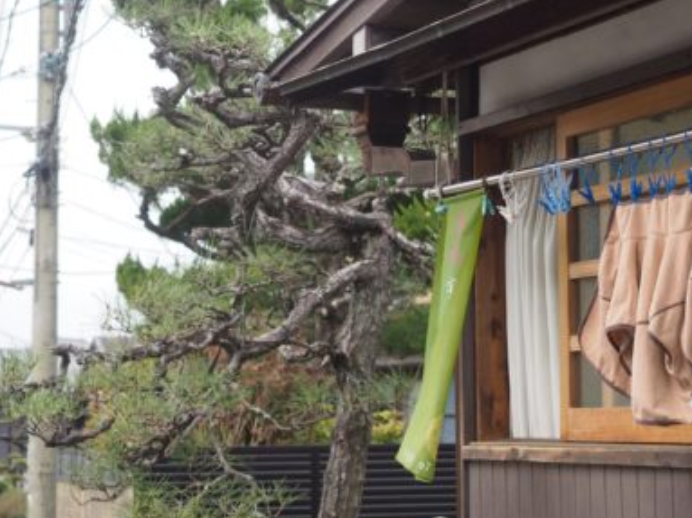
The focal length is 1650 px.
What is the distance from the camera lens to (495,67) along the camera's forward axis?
1071 centimetres

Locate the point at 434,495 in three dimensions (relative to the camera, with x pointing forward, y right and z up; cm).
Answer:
(2258, 122, -326)

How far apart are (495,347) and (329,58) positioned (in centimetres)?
238

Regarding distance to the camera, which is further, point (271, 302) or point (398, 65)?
point (271, 302)

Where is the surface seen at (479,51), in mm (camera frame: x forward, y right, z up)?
(9929, 808, 1256)

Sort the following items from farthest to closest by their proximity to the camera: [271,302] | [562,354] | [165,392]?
1. [271,302]
2. [165,392]
3. [562,354]

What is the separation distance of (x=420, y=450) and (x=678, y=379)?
8.11 ft

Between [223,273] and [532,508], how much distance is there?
7.02m

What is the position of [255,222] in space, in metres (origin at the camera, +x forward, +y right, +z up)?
(17.77, -0.97, 0.39)

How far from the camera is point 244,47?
55.3 ft

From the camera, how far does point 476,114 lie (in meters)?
10.8

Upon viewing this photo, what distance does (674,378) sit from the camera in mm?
7953

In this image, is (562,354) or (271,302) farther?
(271,302)

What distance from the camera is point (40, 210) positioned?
20.8 m

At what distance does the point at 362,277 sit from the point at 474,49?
7.43 metres

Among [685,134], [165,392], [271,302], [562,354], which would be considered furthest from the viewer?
[271,302]

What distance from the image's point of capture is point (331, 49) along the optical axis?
1127cm

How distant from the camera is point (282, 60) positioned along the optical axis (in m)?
11.9

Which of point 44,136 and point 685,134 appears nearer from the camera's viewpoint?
point 685,134

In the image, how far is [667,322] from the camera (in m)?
7.91

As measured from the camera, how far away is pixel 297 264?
56.9 ft

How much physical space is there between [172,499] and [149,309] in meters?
2.68

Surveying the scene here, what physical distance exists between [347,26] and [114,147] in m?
9.58
